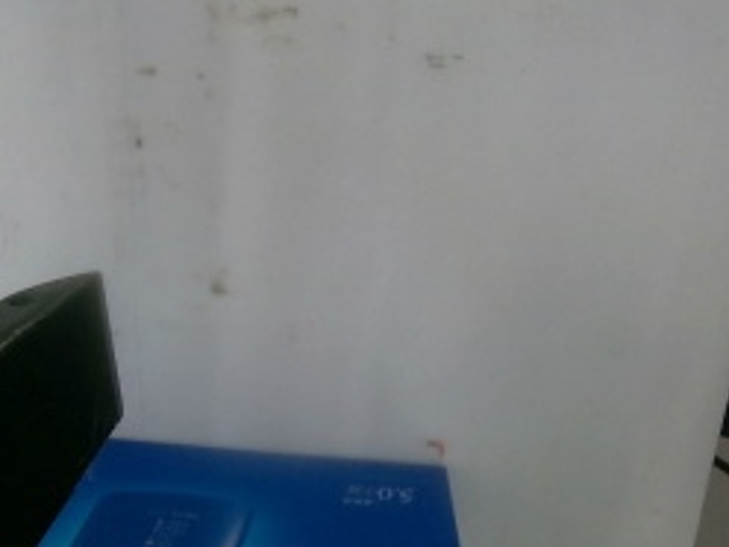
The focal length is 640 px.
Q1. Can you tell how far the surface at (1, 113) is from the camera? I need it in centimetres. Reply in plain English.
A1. Relative to the camera, the surface at (1, 113) sits at a depth of 28.5 cm.

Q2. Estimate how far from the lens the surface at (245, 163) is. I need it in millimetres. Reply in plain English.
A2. Relative to the camera, the surface at (245, 163) sits at a depth of 290 mm.

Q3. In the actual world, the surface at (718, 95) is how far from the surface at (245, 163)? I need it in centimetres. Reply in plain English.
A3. Between the surface at (718, 95) and the surface at (245, 163), the distance is 21.2 cm.

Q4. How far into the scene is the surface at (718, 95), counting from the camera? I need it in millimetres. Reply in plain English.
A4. The range from the camera to the surface at (718, 95) is 279 mm.

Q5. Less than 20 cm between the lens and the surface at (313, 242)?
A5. No

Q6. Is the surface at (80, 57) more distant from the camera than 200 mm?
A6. Yes

